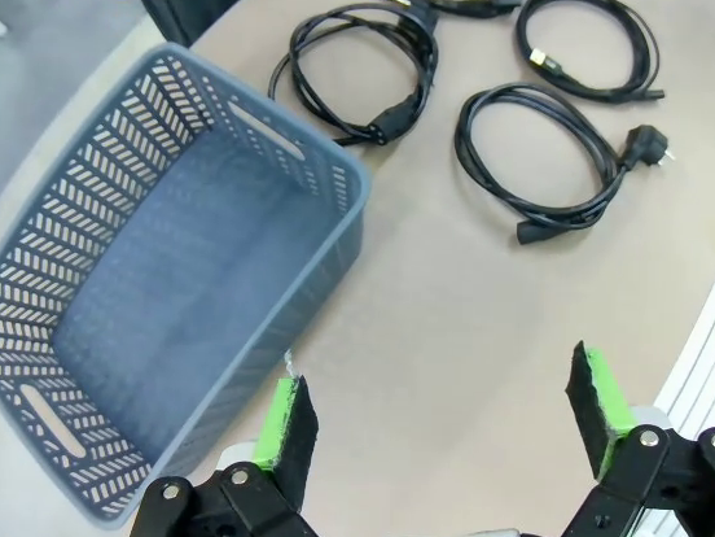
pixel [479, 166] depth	39.6 centimetres
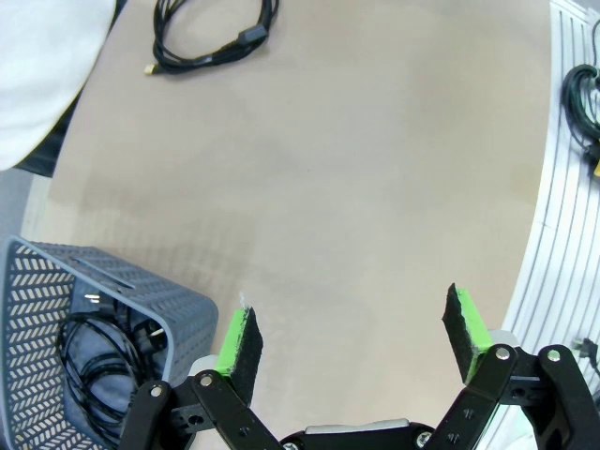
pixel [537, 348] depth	44.5 centimetres
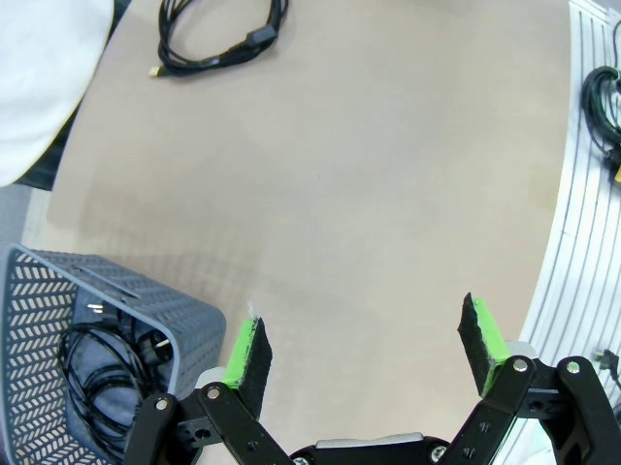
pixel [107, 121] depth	37.5 centimetres
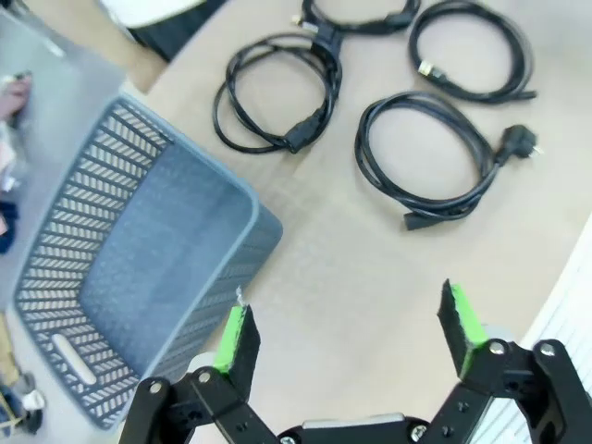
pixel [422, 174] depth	35.4 centimetres
